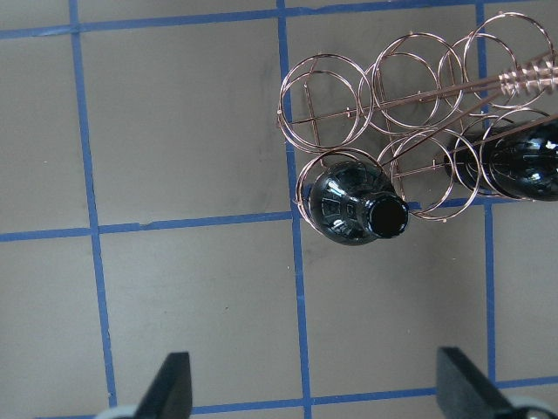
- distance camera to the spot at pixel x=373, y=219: 238 mm
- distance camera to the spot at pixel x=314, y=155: 490 mm
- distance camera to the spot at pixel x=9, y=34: 470 mm
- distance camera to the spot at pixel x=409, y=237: 500 mm
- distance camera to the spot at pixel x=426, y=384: 516 mm
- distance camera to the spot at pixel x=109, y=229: 491 mm
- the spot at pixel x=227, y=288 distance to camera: 501 mm
